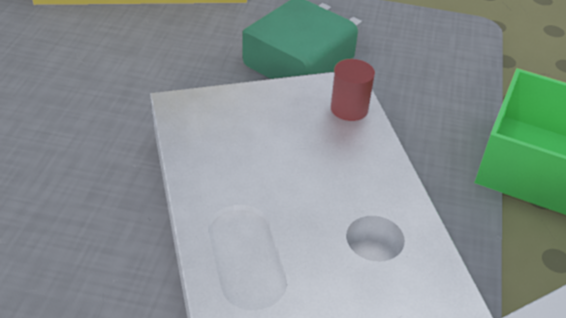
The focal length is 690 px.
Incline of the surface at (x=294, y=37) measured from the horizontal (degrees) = 0
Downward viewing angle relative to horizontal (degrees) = 44
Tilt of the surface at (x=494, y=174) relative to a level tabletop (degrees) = 90
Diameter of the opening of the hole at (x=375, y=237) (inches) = 1
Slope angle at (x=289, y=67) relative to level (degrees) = 90
